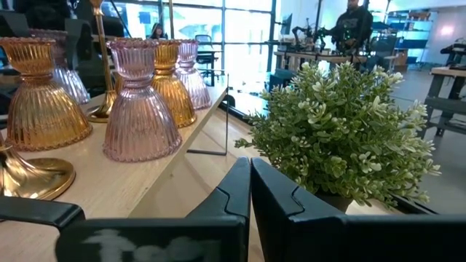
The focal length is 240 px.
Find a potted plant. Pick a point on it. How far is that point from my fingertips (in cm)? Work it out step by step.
Where the fingertips would meet: pixel (255, 172), depth ≈ 10.9 cm
Potted plant: pixel (336, 137), depth ≈ 21.4 cm
Ahead = object depth - fingertip depth = 21.4 - 10.9 = 10.5 cm
Right of the fingertips ≈ 8.3 cm
Down from the fingertips ≈ -1.3 cm
Total distance = √(ahead² + right² + down²) = √(10.5² + 8.3² + (-1.3)²) = 13.4 cm
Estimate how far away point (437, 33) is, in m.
3.84
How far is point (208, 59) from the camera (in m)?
3.84
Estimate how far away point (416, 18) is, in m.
3.83
